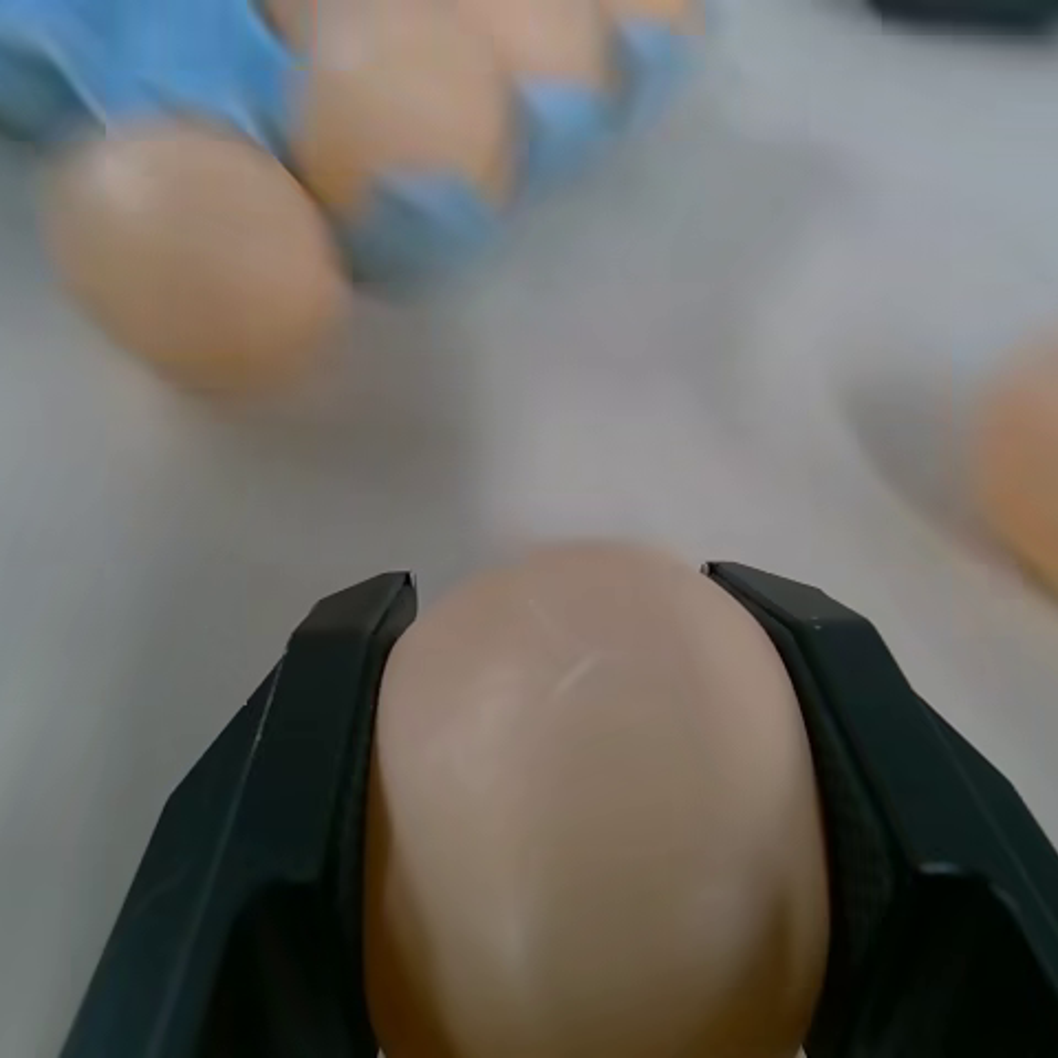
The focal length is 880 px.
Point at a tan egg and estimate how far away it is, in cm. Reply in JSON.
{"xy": [600, 871], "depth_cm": 5.8}
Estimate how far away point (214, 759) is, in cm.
6.5
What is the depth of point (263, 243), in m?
0.141
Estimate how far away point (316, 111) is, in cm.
15.6
